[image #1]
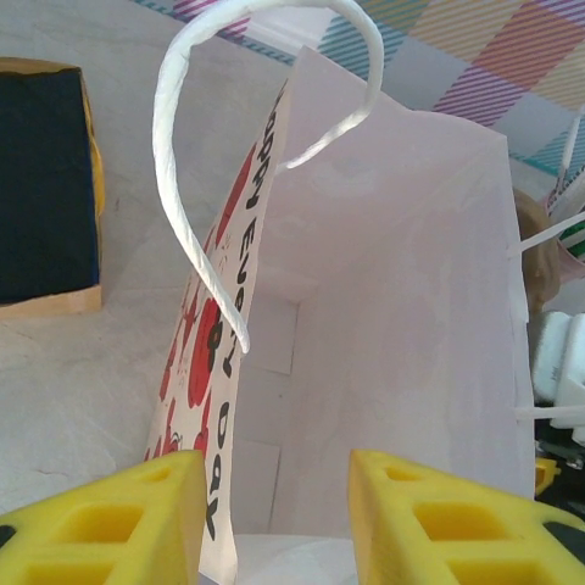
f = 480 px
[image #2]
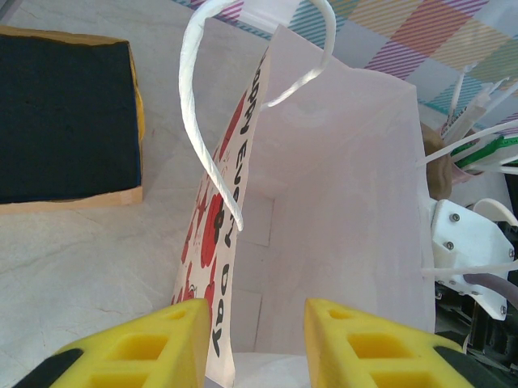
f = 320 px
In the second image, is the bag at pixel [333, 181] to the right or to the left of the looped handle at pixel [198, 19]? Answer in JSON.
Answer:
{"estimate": "right"}
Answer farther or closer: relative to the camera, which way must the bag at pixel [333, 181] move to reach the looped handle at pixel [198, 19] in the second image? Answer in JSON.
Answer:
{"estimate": "closer"}
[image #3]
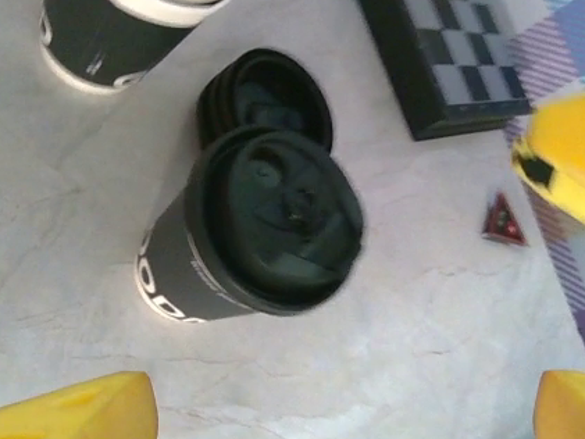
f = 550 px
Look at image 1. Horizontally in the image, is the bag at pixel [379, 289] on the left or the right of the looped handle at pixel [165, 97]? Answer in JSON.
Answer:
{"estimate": "right"}
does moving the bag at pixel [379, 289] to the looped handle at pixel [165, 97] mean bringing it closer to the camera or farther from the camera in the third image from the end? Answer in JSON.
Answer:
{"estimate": "closer"}
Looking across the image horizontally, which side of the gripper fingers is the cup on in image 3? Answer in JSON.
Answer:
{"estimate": "left"}
